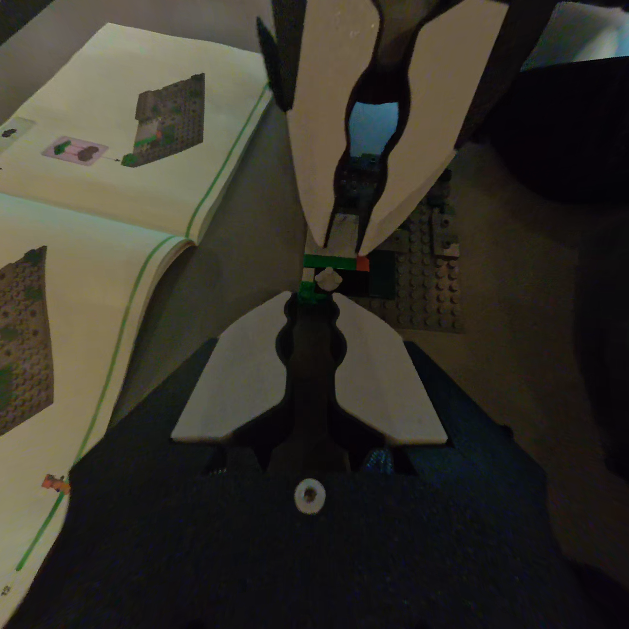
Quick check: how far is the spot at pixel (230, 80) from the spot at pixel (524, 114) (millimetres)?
235 millimeters
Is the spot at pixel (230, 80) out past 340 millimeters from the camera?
no
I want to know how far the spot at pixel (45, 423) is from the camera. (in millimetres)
131 millimeters
